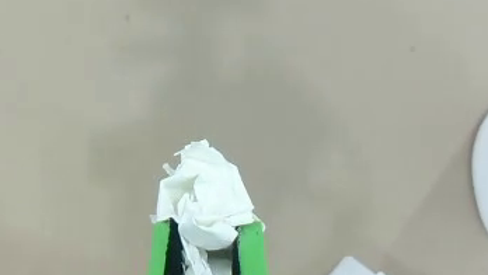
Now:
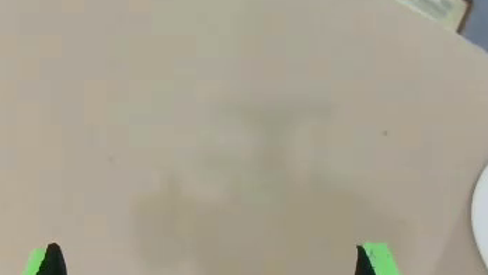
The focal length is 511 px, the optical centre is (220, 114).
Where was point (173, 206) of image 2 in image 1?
[185, 82]
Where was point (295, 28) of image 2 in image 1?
out of view
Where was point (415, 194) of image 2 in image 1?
[425, 117]
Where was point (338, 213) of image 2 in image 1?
[350, 120]
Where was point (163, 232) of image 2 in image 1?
[170, 107]
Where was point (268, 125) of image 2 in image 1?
[299, 16]
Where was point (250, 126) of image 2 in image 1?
[281, 13]
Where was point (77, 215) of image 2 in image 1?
[78, 76]
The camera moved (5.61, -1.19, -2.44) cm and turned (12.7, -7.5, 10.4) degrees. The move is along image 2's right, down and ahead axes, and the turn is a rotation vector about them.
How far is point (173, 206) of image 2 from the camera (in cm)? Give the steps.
In image 1: (185, 82)
Lens distortion: small
Corrected for the turn = (185, 82) rotated by (-12.7, 7.5, -10.4) degrees = (257, 196)
Parallax in x = 257 - 173 = 84 px
Pixels from centre = 257 - 220 = 37 px
Depth = (focal length * move right - pixels from centre * move ahead) / parallax = (511 * 5.61 - 37 * (-2.44)) / 84 = (2866.71 - (-90.28)) / 84 = 2956.99 / 84 = 35.2 cm
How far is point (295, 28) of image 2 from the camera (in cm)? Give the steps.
In image 1: out of view, so can't triangulate
Estimated depth ~ 36.2 cm
